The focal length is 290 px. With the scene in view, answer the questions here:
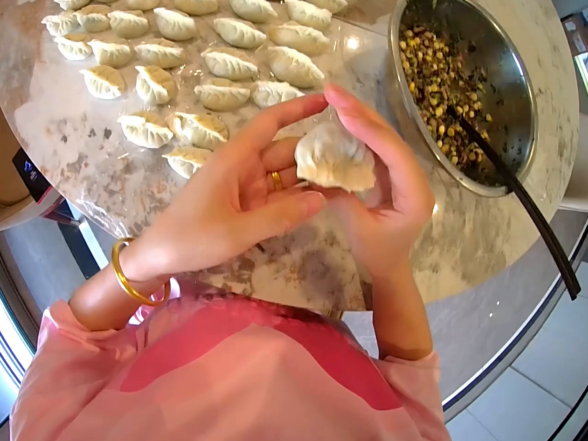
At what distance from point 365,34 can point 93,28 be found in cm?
34.6

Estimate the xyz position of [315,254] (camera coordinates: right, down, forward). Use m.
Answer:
(0.024, 0.038, 0.319)

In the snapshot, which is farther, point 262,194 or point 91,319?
point 91,319

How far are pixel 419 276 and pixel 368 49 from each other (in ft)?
0.959

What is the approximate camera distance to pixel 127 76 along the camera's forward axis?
0.256 meters

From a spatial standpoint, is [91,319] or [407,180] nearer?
[407,180]

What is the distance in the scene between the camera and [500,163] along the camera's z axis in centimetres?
26.5

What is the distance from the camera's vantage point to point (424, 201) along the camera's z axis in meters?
0.170

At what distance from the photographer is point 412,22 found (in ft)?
0.892

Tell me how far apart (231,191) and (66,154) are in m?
0.250

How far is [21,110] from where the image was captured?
0.735 ft

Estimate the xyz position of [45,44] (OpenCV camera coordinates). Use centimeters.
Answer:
(-32.3, -23.7, 21.6)

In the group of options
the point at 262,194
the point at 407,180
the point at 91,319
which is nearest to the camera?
the point at 407,180

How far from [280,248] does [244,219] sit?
159 millimetres

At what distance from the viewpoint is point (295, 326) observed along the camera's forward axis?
0.950 ft

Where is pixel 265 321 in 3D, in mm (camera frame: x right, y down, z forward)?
(-27, 104, 280)

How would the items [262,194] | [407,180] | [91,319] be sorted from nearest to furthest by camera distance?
[407,180] → [262,194] → [91,319]

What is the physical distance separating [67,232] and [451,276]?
1.187 m

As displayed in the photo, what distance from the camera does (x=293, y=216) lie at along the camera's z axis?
16.0 centimetres

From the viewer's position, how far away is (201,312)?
267 mm

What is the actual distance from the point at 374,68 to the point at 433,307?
131.3cm

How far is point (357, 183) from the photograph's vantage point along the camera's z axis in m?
0.173

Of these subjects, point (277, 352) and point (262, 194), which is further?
point (277, 352)
